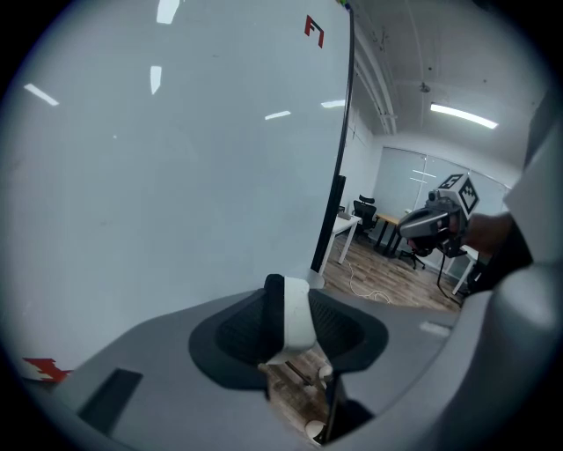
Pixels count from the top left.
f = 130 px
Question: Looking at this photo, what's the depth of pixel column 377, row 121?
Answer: About 233.0 cm

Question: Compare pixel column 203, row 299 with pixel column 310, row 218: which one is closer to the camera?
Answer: Pixel column 203, row 299

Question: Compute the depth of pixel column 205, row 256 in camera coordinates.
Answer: About 13.7 cm

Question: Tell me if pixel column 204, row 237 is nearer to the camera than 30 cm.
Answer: Yep

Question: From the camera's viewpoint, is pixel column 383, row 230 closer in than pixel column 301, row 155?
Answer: Nope

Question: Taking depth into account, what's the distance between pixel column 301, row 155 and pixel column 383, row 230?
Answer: About 335.7 cm

